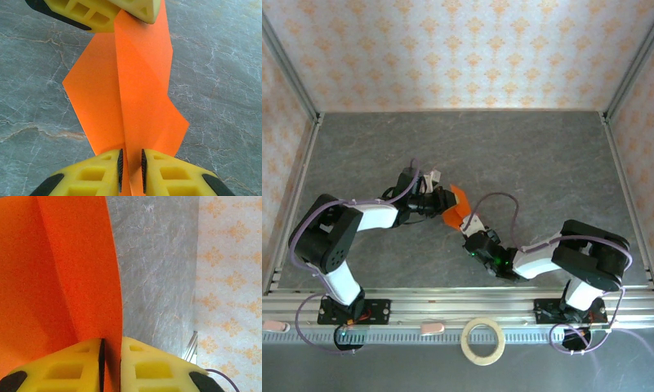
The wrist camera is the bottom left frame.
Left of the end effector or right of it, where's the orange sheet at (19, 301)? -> left
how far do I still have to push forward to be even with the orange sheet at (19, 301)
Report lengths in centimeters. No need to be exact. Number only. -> 3
